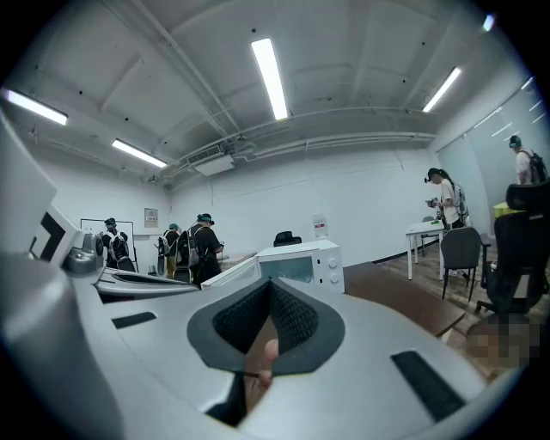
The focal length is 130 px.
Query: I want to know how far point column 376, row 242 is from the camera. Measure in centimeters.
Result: 233 cm
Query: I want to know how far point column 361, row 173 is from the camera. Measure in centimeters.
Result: 252 cm
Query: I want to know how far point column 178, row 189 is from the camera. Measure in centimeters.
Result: 358 cm
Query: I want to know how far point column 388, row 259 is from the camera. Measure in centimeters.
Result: 224 cm
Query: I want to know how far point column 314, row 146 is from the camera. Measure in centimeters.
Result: 244 cm
